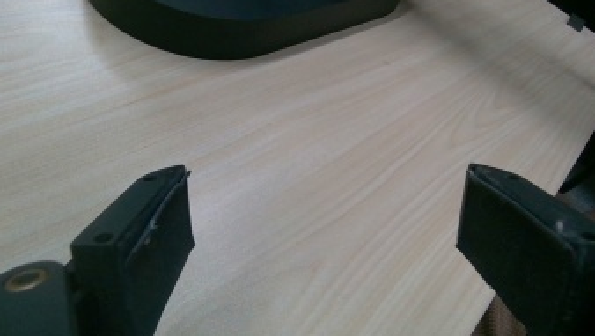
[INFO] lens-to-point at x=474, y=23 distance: 395 mm.
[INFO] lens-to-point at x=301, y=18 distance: 249 mm.
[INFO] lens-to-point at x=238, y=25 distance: 217 mm.
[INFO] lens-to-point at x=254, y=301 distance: 157 mm.
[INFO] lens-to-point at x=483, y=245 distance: 90 mm.
